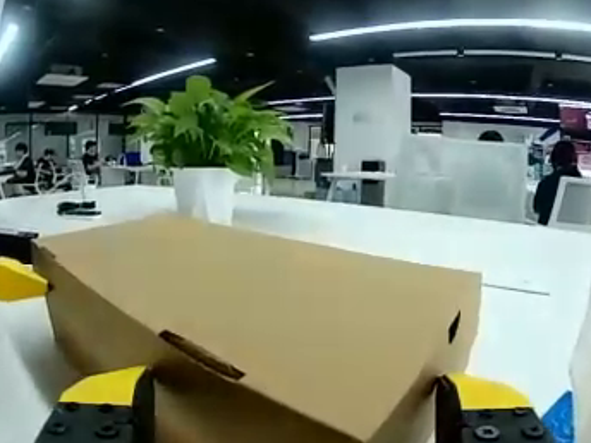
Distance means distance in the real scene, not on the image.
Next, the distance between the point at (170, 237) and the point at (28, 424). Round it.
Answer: 16 cm
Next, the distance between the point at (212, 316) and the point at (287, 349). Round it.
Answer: 4 cm
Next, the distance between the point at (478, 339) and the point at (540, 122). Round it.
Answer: 621 cm
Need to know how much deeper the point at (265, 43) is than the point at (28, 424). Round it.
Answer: 431 cm
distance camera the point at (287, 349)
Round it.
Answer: 11 cm
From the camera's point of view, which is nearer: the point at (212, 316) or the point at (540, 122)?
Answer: the point at (212, 316)
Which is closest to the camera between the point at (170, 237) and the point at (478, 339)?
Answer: the point at (170, 237)
